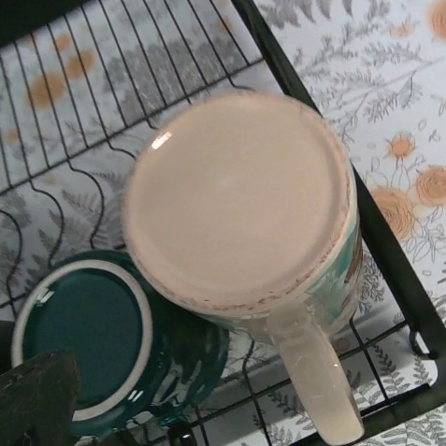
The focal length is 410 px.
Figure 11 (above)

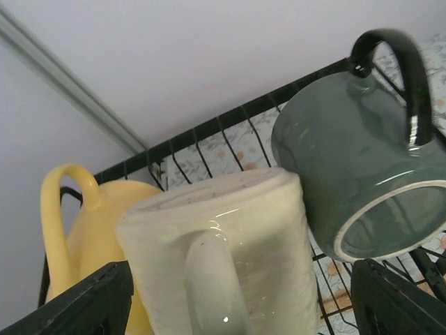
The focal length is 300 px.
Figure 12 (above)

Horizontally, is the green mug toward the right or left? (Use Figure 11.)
Left.
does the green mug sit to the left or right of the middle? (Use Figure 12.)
Right.
